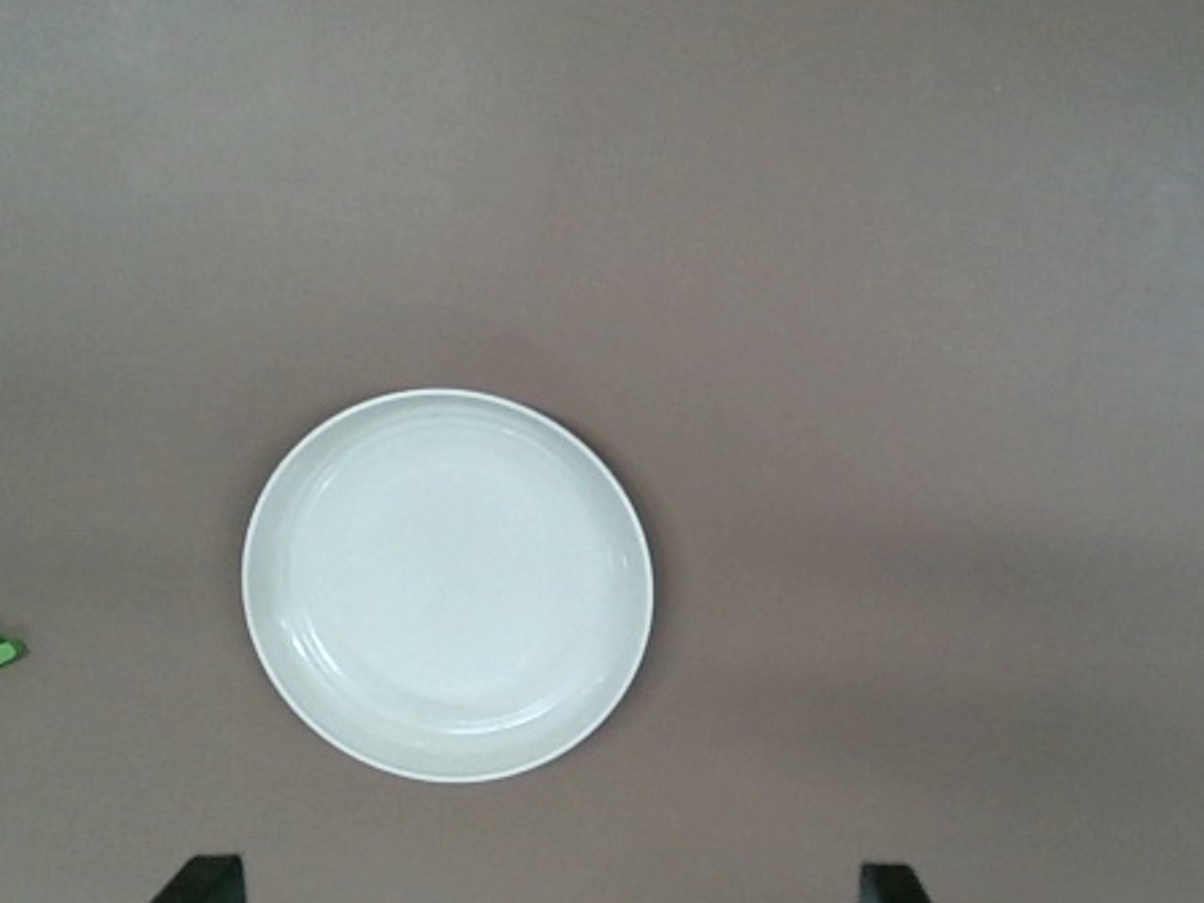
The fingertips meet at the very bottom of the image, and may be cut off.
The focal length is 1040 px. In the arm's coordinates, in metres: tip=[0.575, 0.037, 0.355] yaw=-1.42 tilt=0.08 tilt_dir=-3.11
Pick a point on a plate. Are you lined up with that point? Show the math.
Plate: at (447, 571)
Going straight down, the gripper lands at: (607, 493)
Offset right in the image: about -0.081 m
Offset up in the image: about -0.042 m
Image right, in the arm's axes = (cos(yaw), sin(yaw)) = (cos(-1.42), sin(-1.42)) = (0.150, -0.989)
Image up, in the arm's axes = (-sin(yaw), cos(yaw)) = (0.989, 0.150)
Move = offset right * image right + offset up * image up = -0.081 * (0.150, -0.989) + (-0.042) * (0.989, 0.150) = (-0.054, 0.074) m
Goal = tip + move = (0.575, 0.037) + (-0.054, 0.074) = (0.521, 0.111) m
Distance to move = sqrt((-0.054)^2 + 0.074^2) = 0.092 m
Lined up (within 0.02 m)? 0.092 >= 0.02, so no
